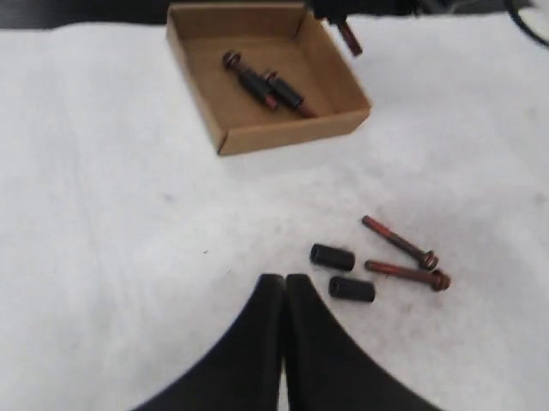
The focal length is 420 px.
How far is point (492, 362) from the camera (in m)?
0.368
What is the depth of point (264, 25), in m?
0.467
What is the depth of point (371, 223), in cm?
38.7
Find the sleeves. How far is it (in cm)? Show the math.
Location: (332, 256)
Edge pixels: (311, 252), (354, 262)
Apparent size = sqrt((354 - 311)^2 + (262 - 252)^2) = 44 px
True size ≈ 3.8 cm
Depth = focal length * true size / apparent size = 420 * 3.8 / 44 = 36.3 cm
